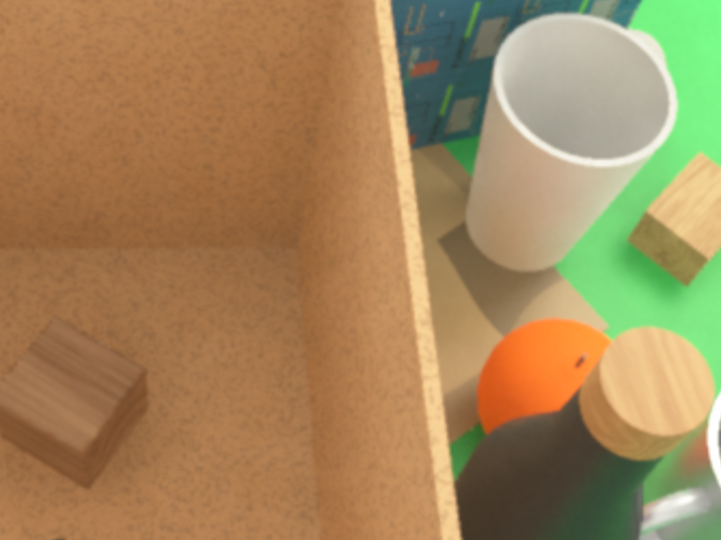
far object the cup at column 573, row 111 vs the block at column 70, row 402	the cup
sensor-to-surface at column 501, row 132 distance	50.4 cm
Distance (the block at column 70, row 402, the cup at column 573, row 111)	26.6 cm
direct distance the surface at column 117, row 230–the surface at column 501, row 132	17.6 cm
